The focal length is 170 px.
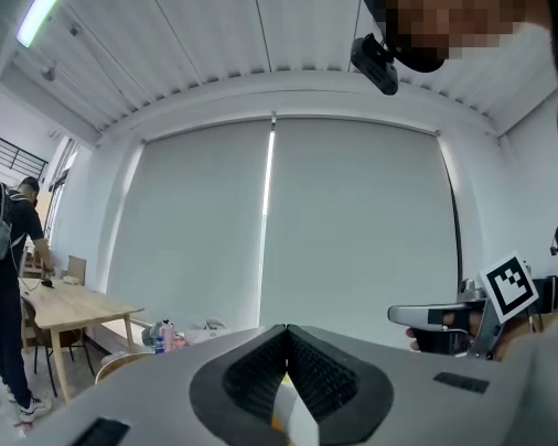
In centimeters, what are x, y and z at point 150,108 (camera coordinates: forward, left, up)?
(146.9, 147.3, 135.6)

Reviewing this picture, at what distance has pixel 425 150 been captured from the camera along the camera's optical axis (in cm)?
123.3

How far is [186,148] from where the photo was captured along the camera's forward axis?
158.1cm

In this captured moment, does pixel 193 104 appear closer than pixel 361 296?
No

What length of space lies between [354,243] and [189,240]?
131.7 centimetres

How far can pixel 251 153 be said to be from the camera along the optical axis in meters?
1.435

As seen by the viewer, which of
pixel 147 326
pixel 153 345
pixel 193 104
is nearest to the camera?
pixel 153 345

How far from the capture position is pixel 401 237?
1084 millimetres

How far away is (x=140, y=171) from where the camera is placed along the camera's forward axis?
1632 mm

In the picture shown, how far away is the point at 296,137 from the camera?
140.9 centimetres

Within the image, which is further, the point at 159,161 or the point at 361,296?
the point at 159,161

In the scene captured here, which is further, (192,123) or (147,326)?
(192,123)

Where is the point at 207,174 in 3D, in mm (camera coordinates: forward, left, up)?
(1446, 646, 450)

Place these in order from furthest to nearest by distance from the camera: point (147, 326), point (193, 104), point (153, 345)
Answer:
point (193, 104)
point (147, 326)
point (153, 345)

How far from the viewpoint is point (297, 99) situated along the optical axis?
4.427 ft

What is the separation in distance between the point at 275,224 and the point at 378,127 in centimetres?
135.0

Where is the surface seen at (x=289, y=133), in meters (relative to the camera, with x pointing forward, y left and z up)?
(1.427, -0.091, 0.811)

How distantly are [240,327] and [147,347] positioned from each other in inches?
31.87

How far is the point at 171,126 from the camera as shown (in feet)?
5.243

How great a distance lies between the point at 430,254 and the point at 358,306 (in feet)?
2.381

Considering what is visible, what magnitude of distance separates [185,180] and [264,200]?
827 millimetres

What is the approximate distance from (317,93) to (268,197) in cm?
105.9

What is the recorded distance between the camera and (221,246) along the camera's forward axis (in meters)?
1.261
